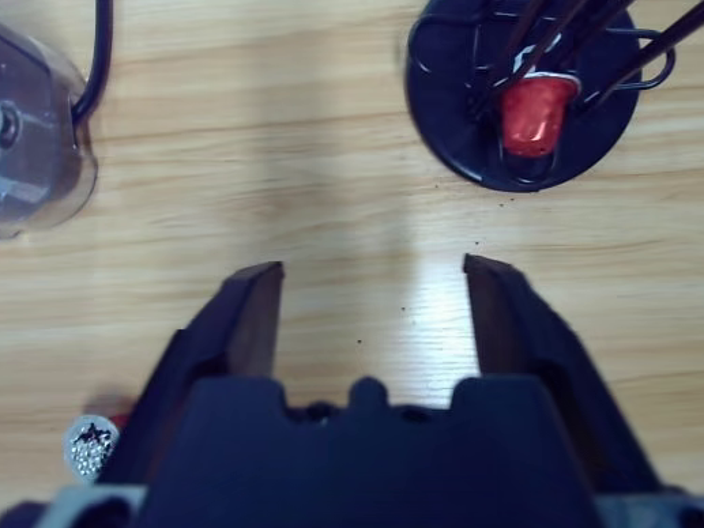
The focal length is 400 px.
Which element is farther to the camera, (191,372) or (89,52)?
(89,52)

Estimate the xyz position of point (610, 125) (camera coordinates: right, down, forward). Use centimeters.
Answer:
(12.4, -6.6, 19.2)

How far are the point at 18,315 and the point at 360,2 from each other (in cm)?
24.1

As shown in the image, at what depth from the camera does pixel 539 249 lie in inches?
7.97

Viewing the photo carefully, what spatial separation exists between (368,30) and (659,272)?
190 mm

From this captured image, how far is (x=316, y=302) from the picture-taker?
210mm

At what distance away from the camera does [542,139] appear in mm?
163

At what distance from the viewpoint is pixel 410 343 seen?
0.21 metres

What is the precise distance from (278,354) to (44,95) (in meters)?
0.16

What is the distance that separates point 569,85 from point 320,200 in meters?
0.12

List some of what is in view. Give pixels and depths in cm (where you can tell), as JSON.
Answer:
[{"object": "red capsule", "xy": [534, 117], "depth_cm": 16.1}, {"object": "black capsule stand", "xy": [526, 67]}]

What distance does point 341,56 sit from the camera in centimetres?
20.5

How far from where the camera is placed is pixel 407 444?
5.0 centimetres

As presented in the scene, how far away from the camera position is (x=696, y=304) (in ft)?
0.65

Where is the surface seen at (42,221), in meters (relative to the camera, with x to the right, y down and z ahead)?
(-0.152, -0.021, 0.204)

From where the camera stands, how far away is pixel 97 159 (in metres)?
0.21

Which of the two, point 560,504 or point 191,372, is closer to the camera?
point 560,504
